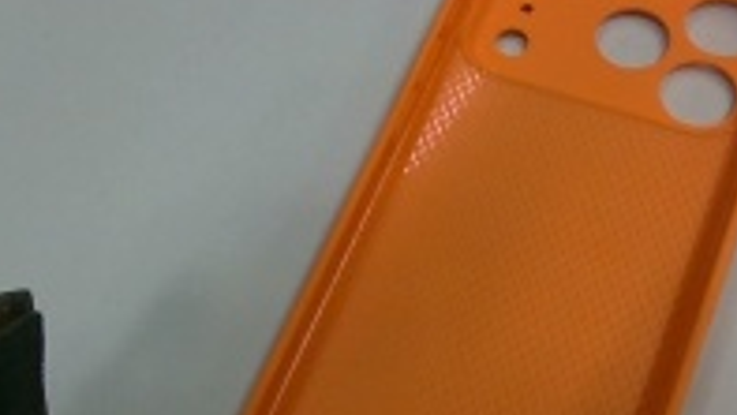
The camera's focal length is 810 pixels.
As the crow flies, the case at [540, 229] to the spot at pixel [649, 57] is 5 cm.
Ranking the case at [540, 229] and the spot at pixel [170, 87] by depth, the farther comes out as the spot at pixel [170, 87].
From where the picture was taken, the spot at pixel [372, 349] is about 16 cm away.
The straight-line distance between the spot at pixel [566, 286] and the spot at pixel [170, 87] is 11 cm.
